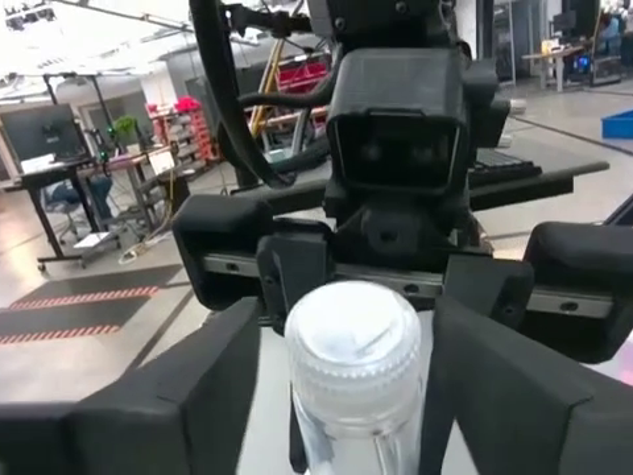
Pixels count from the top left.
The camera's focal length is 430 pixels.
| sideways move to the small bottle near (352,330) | 0.1 centimeters right |
